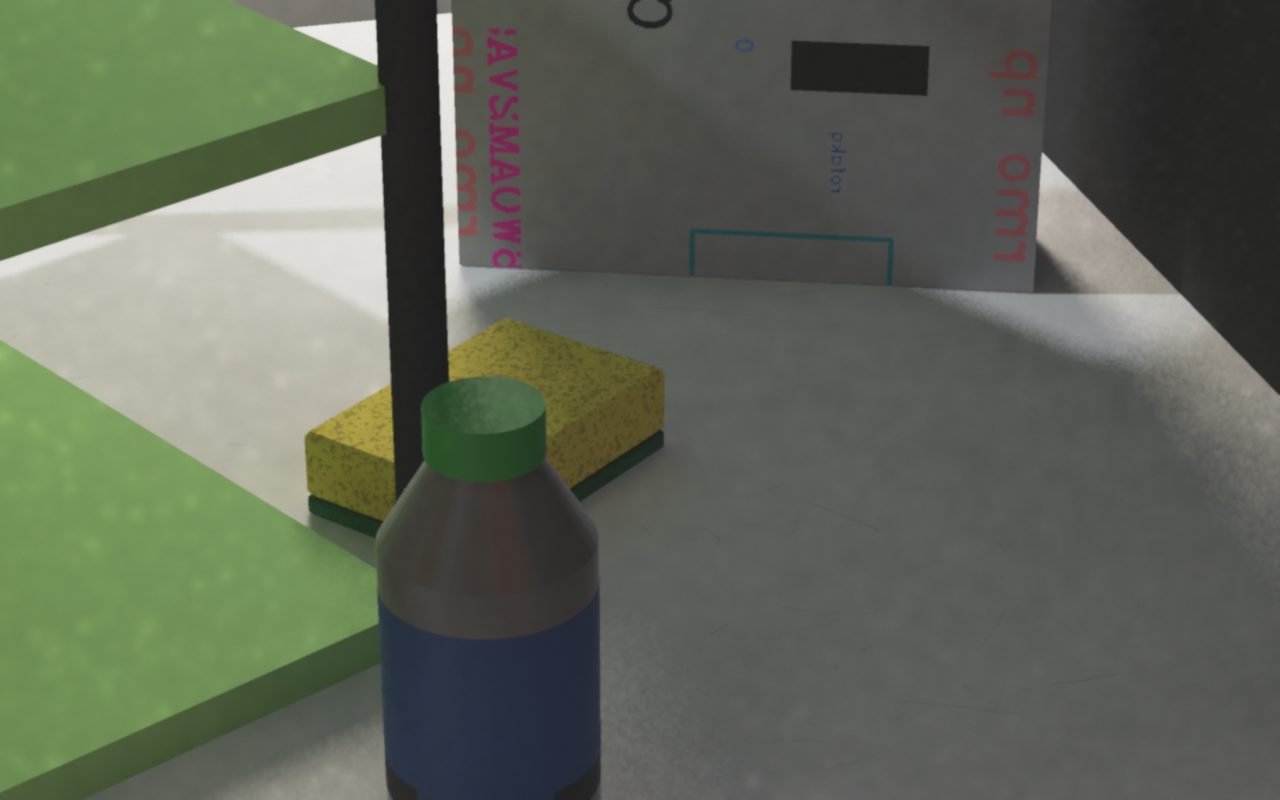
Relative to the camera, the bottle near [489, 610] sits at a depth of 0.745 metres.
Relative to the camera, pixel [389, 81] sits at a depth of 0.800 metres.
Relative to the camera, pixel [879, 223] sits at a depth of 1.081 metres.
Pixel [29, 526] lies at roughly 0.916 metres from the camera.
